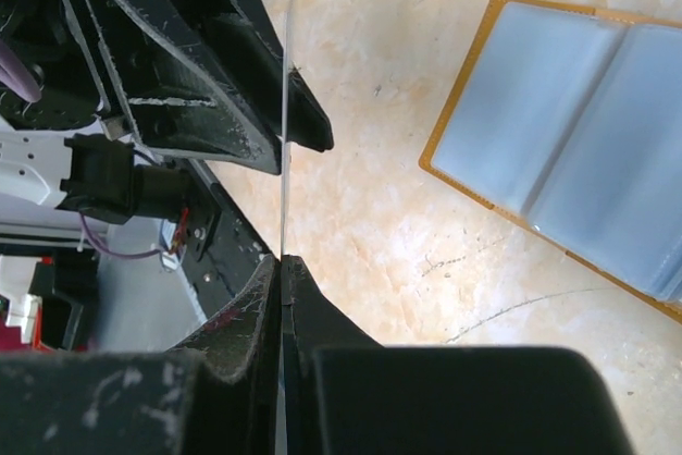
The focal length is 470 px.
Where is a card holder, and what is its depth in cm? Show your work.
Pixel: (596, 133)
Endpoints: (572, 256), (675, 24)
Size in pixels = sqrt((675 - 572)**2 + (256 - 24)**2) = 254 px
True size ~ 9.8 cm
Distance from the camera = focal length * true size / size in pixels = 470 * 9.8 / 254 = 18.1 cm
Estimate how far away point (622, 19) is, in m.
0.21
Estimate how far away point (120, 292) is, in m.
0.76
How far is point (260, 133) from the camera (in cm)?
16.2
